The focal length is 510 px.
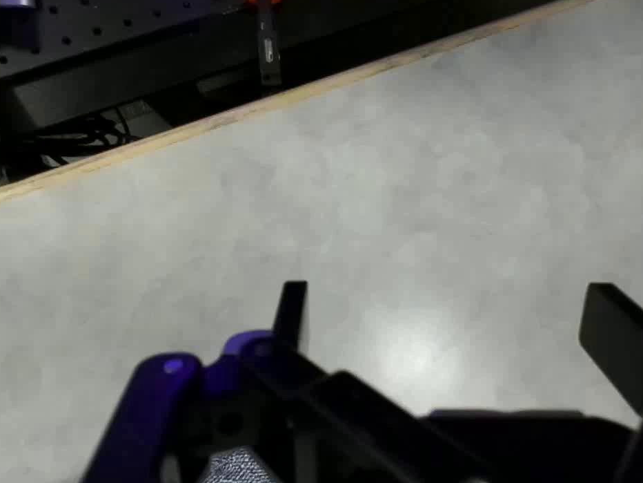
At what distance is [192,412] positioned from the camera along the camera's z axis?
0.10 metres

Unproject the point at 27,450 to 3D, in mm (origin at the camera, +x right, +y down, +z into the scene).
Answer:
(-241, 172, 433)

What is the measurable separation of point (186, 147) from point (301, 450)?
0.37m

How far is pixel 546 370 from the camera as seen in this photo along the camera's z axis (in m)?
0.49

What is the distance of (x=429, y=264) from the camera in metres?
0.47

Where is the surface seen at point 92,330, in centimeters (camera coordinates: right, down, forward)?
(-18.9, 7.4, 43.3)

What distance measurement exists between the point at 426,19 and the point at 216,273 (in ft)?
0.99

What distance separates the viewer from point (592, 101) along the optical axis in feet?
1.56

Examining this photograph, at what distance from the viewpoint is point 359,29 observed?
45.9cm

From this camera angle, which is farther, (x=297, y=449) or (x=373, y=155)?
(x=373, y=155)

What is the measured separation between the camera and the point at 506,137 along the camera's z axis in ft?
1.54

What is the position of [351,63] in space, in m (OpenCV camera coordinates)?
(0.028, -0.163, 0.464)

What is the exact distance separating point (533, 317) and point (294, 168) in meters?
0.27

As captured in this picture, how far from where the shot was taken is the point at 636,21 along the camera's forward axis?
0.48 metres

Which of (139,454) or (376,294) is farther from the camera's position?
(376,294)

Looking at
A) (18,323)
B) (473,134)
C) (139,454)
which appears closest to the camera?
(139,454)

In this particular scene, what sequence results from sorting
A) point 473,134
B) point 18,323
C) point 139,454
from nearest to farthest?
1. point 139,454
2. point 18,323
3. point 473,134

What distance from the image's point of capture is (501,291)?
1.572 feet

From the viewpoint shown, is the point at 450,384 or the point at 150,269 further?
the point at 450,384

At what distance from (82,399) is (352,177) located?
0.970 ft

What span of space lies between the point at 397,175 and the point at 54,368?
13.13 inches

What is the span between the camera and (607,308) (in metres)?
0.14

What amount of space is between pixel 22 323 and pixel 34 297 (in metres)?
0.02
